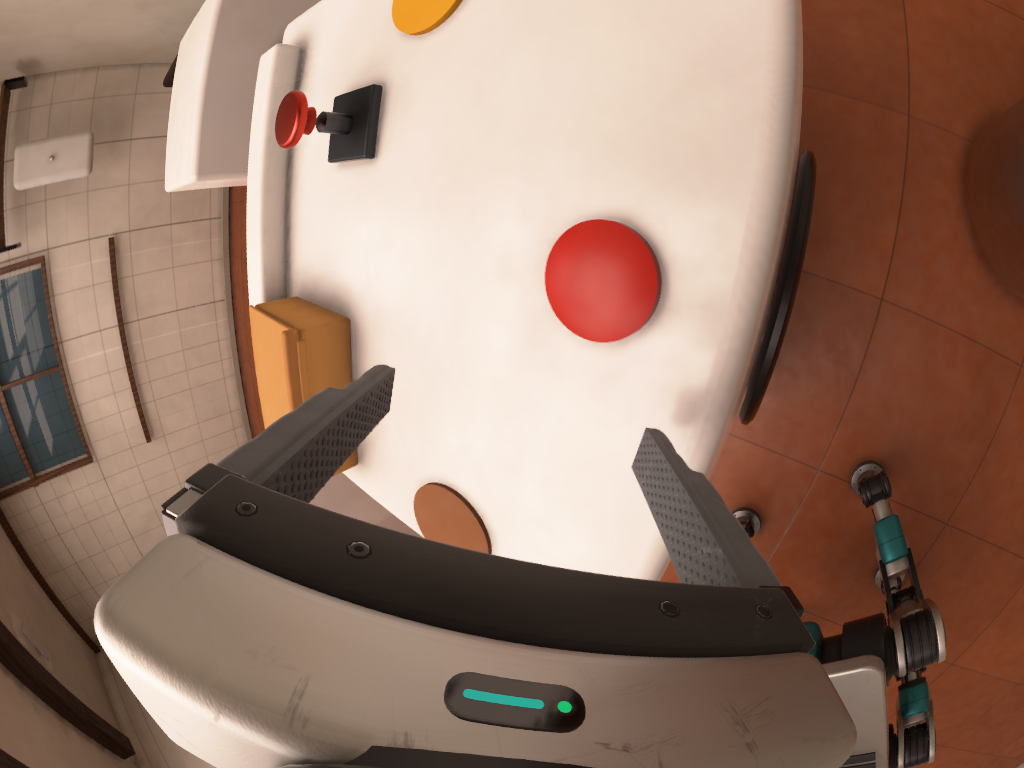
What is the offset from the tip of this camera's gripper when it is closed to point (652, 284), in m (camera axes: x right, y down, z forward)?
(0.071, -0.070, -0.001)

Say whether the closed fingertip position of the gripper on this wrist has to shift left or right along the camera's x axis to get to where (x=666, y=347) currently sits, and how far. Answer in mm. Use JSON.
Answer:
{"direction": "right", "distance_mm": 83}

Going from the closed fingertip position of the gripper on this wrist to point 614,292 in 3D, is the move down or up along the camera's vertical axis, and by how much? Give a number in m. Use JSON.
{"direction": "up", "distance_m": 0.067}

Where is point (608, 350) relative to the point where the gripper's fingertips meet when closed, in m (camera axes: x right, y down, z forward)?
(0.054, -0.038, 0.035)

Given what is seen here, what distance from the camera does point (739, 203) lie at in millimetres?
174

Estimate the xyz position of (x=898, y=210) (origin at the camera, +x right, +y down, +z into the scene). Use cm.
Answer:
(86.9, -39.0, 59.7)

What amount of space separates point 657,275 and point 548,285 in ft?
0.219

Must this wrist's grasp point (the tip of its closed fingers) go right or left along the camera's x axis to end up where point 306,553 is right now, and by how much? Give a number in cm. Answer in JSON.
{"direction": "left", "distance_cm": 3.8}

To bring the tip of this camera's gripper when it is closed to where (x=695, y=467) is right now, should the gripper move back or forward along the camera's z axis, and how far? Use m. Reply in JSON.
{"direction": "forward", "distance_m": 0.023}

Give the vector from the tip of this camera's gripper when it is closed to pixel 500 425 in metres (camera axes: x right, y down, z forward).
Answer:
(-0.011, 0.013, 0.104)

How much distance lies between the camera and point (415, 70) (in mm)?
265

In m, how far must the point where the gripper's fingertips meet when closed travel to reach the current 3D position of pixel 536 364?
0.077

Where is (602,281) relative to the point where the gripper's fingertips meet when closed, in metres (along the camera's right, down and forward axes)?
(0.046, -0.073, 0.010)

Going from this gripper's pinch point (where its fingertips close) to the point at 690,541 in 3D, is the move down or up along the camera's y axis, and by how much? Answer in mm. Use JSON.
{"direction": "down", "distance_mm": 36}

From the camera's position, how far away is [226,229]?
8.982 ft

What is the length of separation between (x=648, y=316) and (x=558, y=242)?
0.221 ft

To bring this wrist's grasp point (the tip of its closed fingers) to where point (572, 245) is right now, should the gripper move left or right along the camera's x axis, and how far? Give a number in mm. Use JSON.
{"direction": "right", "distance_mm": 31}

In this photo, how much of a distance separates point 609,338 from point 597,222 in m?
0.065

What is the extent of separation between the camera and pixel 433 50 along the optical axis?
25.0 cm

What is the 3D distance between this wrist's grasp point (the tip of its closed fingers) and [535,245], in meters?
0.114
